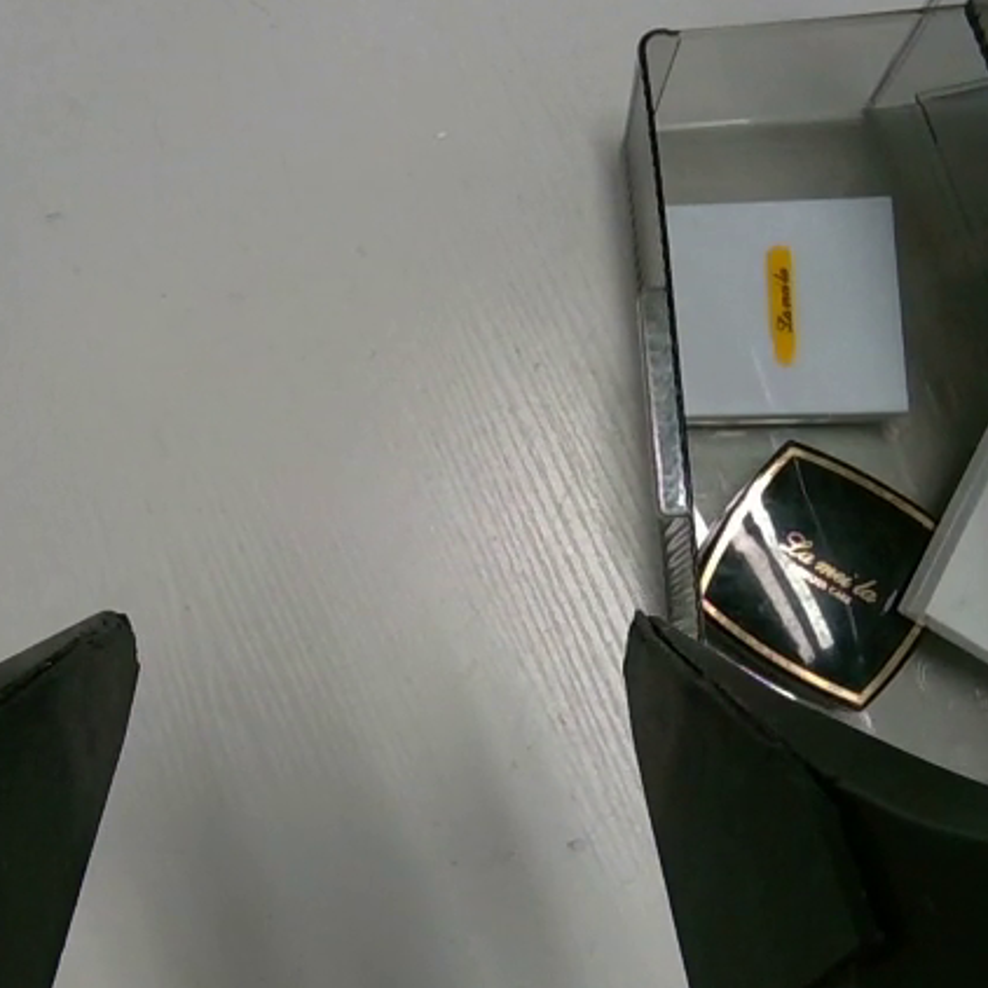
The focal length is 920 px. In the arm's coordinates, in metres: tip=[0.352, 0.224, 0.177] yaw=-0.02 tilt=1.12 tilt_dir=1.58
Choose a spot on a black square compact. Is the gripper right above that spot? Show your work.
Black square compact: pixel (815, 551)
Spot straight below the gripper: (427, 697)
Offset right in the picture ≈ 0.120 m
Offset up in the picture ≈ 0.043 m
Picture right, in the arm's axes = (cos(yaw), sin(yaw)) = (cos(-0.02), sin(-0.02)) = (1.000, -0.020)
Picture up, in the arm's axes = (-sin(yaw), cos(yaw)) = (0.020, 1.000)
Move = offset right * picture right + offset up * picture up = 0.120 * (1.000, -0.020) + 0.043 * (0.020, 1.000) = (0.121, 0.041) m
Target = tip + move = (0.352, 0.224) + (0.121, 0.041) = (0.473, 0.265) m
Distance to move = sqrt(0.121^2 + 0.041^2) = 0.128 m
Lined up (within 0.02 m)? 0.128 >= 0.02, so no
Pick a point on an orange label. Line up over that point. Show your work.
Orange label: pixel (778, 258)
Spot straight below the gripper: (427, 697)
Offset right in the picture ≈ 0.117 m
Offset up in the picture ≈ 0.142 m
Picture right, in the arm's axes = (cos(yaw), sin(yaw)) = (cos(-0.02), sin(-0.02)) = (1.000, -0.020)
Picture up, in the arm's axes = (-sin(yaw), cos(yaw)) = (0.020, 1.000)
Move = offset right * picture right + offset up * picture up = 0.117 * (1.000, -0.020) + 0.142 * (0.020, 1.000) = (0.120, 0.140) m
Target = tip + move = (0.352, 0.224) + (0.120, 0.140) = (0.472, 0.364) m
Distance to move = sqrt(0.120^2 + 0.140^2) = 0.184 m
Lined up before moving (within 0.02 m)? 0.184 >= 0.02, so no
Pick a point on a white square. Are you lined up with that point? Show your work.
White square: pixel (846, 371)
Spot straight below the gripper: (427, 697)
Offset right in the picture ≈ 0.136 m
Offset up in the picture ≈ 0.103 m
Picture right, in the arm's axes = (cos(yaw), sin(yaw)) = (cos(-0.02), sin(-0.02)) = (1.000, -0.020)
Picture up, in the arm's axes = (-sin(yaw), cos(yaw)) = (0.020, 1.000)
Move = offset right * picture right + offset up * picture up = 0.136 * (1.000, -0.020) + 0.103 * (0.020, 1.000) = (0.138, 0.100) m
Target = tip + move = (0.352, 0.224) + (0.138, 0.100) = (0.490, 0.324) m
Distance to move = sqrt(0.138^2 + 0.100^2) = 0.170 m
Lined up (within 0.02 m)? 0.170 >= 0.02, so no
